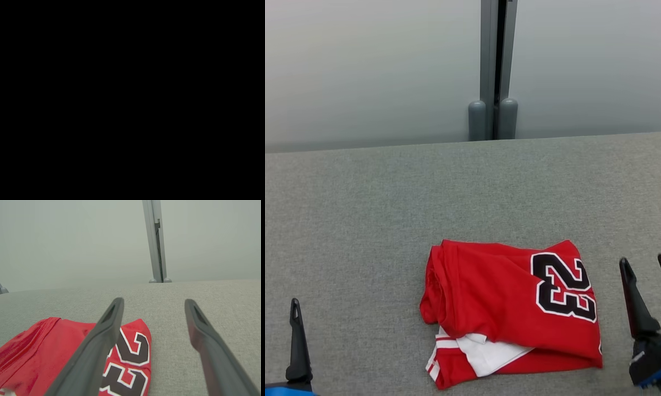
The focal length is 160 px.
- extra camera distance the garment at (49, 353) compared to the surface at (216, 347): 6.0 in
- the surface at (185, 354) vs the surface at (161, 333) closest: The surface at (185, 354)
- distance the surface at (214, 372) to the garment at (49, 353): 8.4 in
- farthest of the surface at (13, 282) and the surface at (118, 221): The surface at (13, 282)
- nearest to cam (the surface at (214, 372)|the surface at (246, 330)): The surface at (214, 372)
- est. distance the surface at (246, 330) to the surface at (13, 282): 47.5 in
